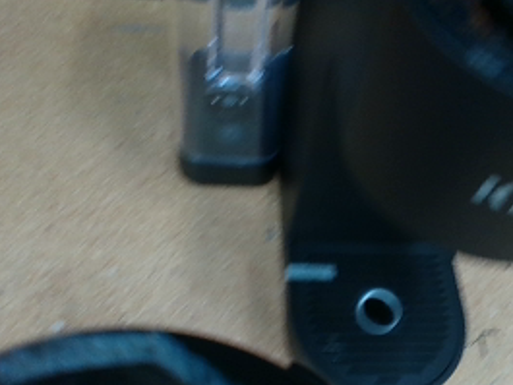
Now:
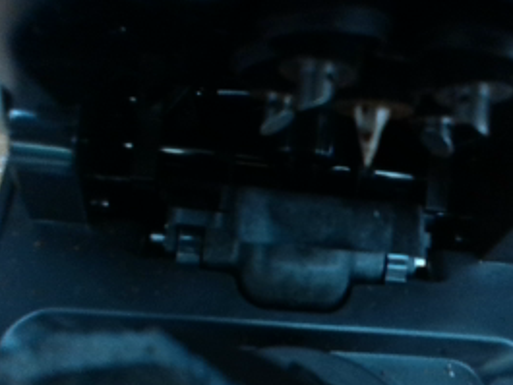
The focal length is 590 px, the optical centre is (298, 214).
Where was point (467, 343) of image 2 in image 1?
out of view
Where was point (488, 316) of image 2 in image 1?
out of view
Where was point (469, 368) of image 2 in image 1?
out of view
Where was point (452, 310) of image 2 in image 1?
out of view
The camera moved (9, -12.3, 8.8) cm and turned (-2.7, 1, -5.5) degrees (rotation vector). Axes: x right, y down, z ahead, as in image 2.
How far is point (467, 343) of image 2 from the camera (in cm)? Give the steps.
Match in image 1: out of view, so can't triangulate
Estimated depth ≈ 12.2 cm
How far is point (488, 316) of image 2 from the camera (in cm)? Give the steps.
Match in image 1: out of view, so can't triangulate
Estimated depth ≈ 12.3 cm
